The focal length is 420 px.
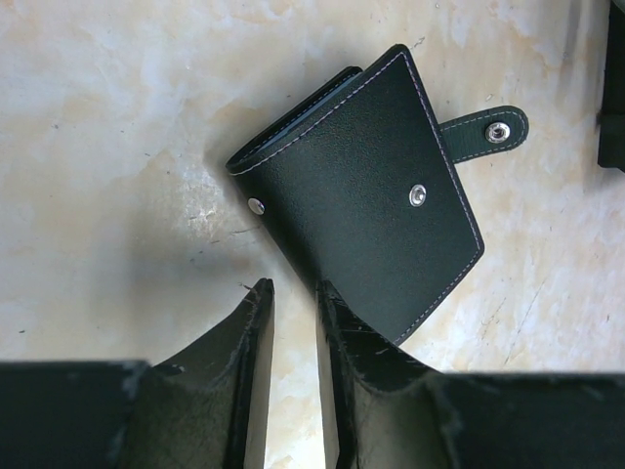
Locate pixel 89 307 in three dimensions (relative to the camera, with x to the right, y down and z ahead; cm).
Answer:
(-6.8, 2.2, 12.5)

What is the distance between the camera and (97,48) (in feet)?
0.38

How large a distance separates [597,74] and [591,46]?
22 mm

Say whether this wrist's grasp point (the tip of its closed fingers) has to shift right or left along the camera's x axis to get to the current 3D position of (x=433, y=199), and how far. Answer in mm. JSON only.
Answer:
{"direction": "right", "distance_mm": 55}

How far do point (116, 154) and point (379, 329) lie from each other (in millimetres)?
118

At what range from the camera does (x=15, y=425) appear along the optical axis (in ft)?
0.10

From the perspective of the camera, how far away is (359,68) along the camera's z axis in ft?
0.53

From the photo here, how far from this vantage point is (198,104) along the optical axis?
0.14 metres

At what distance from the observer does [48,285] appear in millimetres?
118

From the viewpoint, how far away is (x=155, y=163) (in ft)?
0.43

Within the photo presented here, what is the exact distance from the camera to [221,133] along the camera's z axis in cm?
14.2

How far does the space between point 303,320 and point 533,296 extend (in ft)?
0.65

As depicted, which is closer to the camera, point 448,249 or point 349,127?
point 349,127

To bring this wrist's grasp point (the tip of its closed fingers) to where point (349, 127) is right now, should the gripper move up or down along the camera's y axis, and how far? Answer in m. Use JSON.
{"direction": "up", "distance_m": 0.056}

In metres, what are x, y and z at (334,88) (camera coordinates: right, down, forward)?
(0.008, -0.051, 0.149)

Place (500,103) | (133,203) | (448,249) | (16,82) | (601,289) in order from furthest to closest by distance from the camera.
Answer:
1. (601,289)
2. (500,103)
3. (448,249)
4. (133,203)
5. (16,82)

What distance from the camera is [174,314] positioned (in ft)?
0.47

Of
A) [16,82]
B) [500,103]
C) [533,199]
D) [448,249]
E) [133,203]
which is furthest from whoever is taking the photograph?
[533,199]

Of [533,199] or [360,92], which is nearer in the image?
[360,92]

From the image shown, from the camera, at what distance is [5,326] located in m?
0.11

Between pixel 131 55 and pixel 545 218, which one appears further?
pixel 545 218

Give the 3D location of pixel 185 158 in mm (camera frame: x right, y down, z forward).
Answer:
(-42, -25, 136)

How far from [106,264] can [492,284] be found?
0.731ft

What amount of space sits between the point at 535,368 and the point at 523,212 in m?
0.13

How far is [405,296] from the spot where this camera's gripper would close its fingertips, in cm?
5.3

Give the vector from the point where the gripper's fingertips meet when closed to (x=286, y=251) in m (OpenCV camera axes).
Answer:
(-0.003, -0.013, 0.003)

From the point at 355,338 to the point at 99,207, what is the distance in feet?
0.28
